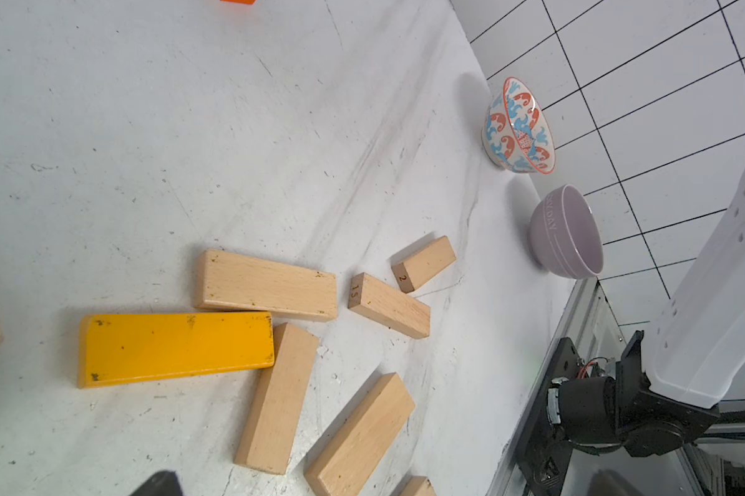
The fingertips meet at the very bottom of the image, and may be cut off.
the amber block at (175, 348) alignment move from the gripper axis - left by 9.7 centimetres, then down by 4.4 centimetres
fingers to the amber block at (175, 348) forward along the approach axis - 10.1 centimetres
